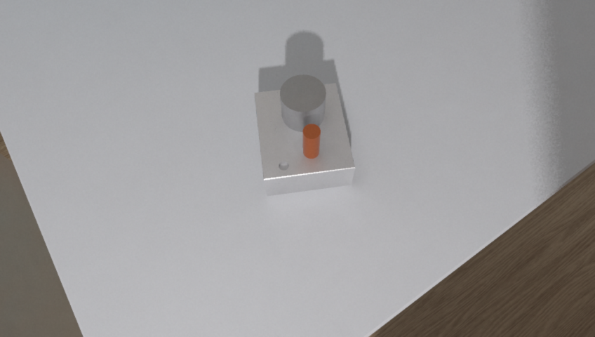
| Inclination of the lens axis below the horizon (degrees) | 63° |
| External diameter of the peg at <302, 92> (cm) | 4 cm |
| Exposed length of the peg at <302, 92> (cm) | 3 cm |
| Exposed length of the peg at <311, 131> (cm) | 3 cm |
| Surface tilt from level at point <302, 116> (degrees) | 90° |
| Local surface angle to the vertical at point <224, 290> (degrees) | 90° |
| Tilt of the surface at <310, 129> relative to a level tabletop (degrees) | 0° |
